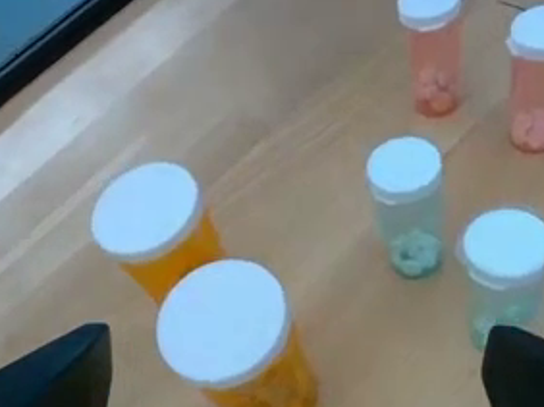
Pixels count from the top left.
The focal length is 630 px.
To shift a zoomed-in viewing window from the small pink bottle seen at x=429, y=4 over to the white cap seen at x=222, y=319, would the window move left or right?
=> left
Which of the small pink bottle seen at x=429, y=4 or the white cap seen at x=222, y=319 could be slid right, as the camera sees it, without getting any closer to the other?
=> the small pink bottle
